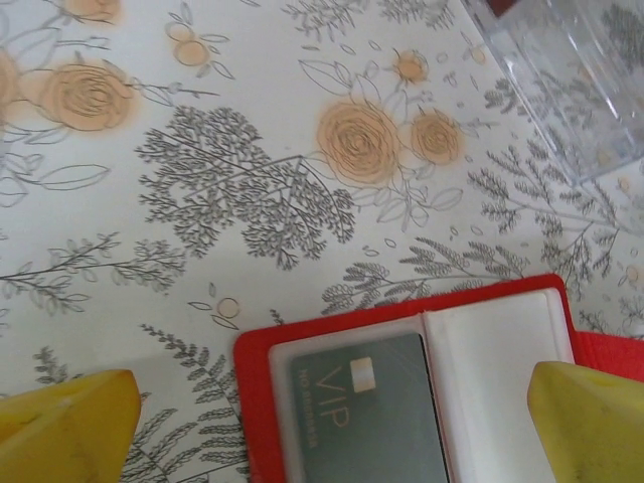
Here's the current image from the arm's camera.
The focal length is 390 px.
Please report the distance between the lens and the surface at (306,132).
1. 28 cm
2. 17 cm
2.
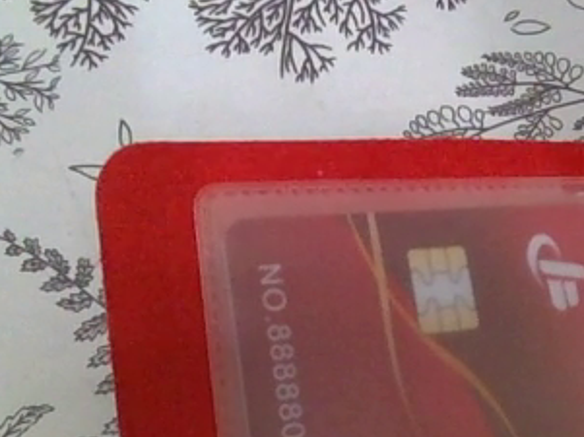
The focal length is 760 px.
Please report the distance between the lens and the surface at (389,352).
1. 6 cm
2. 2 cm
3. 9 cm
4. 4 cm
3.
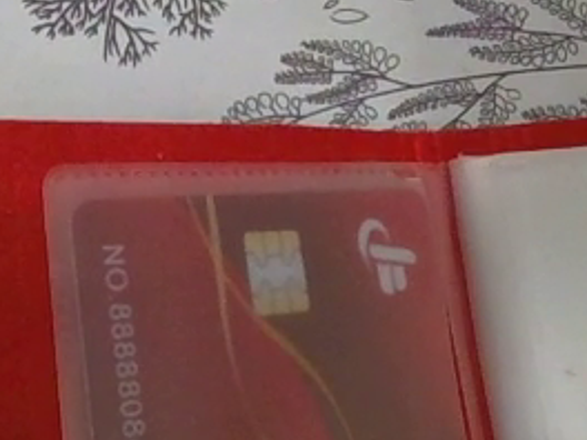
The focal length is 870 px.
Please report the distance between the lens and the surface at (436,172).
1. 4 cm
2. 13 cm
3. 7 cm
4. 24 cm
2.
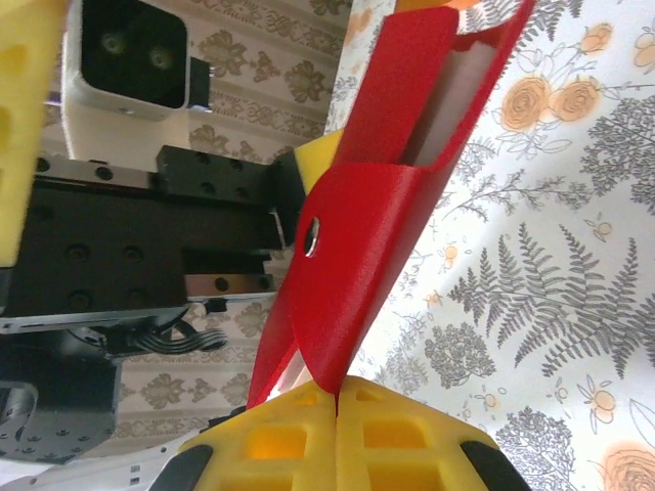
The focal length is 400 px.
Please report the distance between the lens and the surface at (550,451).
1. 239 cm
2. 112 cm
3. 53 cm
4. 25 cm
4.
